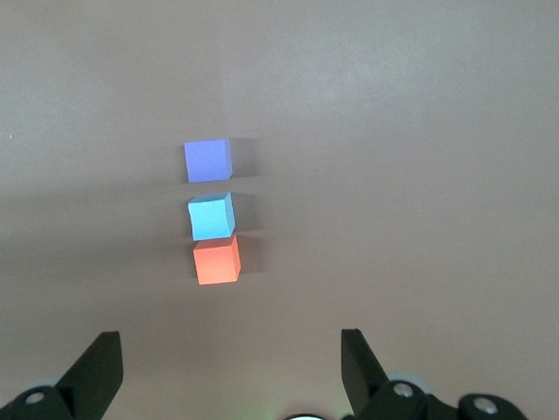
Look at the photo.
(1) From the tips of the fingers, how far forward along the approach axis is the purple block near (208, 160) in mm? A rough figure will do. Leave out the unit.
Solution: 400
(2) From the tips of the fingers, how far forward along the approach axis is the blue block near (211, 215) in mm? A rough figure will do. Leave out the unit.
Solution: 410
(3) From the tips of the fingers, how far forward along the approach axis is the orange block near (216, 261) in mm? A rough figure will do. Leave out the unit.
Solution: 418
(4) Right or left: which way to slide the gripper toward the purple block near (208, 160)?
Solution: left
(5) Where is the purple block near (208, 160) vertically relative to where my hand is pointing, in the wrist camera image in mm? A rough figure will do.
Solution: 74 up
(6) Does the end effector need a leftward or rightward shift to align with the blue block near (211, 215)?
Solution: left
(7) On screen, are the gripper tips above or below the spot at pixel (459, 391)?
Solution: above
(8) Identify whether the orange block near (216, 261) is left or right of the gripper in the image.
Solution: left
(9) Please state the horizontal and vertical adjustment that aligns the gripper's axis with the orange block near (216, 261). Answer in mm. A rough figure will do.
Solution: 47 left; 84 down
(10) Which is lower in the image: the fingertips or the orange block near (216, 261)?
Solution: the fingertips
